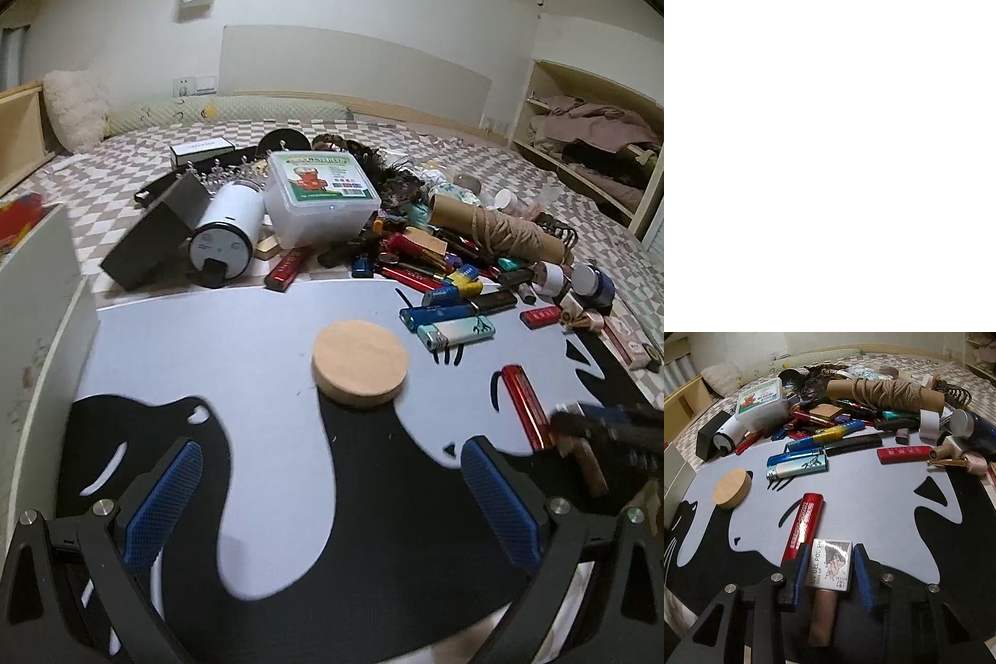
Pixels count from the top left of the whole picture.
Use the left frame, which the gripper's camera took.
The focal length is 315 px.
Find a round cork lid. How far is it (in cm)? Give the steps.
Location: (360, 362)
Opposite edges: (312, 352), (407, 374)
Apparent span = sqrt((407 - 312)**2 + (374 - 352)**2) = 98 px
Actual span ~ 6.6 cm
Distance = focal length * actual span / apparent span = 315 * 6.6 / 98 = 21.2 cm
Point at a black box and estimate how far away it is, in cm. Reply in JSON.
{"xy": [154, 237], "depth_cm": 23.1}
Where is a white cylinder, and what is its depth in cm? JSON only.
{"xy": [226, 229], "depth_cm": 24.8}
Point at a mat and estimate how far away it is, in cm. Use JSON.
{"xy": [211, 337], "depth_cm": 23.3}
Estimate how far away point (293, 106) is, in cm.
84.7
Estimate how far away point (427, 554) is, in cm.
14.1
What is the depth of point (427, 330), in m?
0.250
